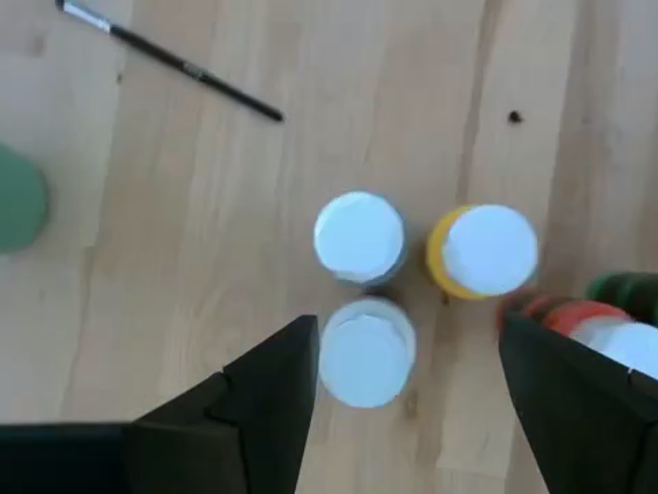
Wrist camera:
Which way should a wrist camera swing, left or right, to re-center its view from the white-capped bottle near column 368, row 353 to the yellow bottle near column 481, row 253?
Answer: Right
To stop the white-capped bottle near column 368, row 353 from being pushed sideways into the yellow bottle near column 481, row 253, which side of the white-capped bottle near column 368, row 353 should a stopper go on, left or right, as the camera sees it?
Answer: Right
